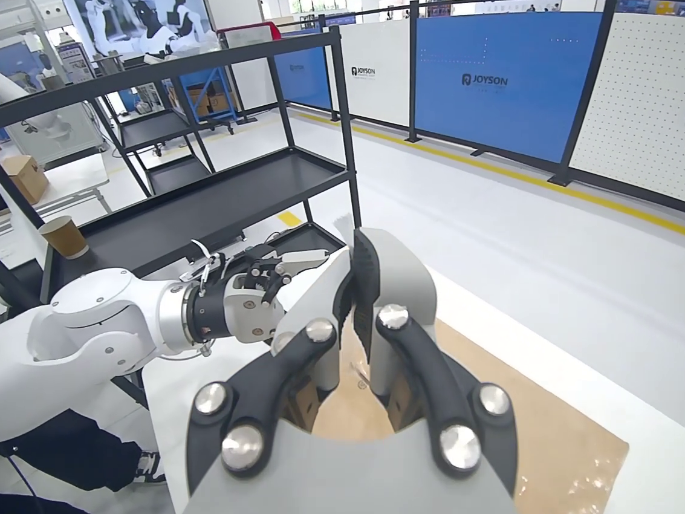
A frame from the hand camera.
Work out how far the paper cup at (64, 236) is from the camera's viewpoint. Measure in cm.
60.8 centimetres

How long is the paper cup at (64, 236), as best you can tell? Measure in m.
0.096 metres

